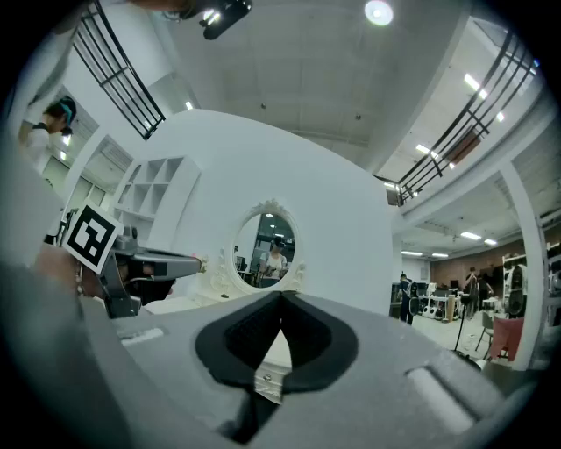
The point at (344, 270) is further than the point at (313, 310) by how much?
82.0 cm.
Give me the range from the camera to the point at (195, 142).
144.4 cm.
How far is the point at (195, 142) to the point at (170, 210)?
110.5 cm.
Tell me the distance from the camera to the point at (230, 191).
114.7 cm.
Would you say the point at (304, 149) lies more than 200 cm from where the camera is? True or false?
False.
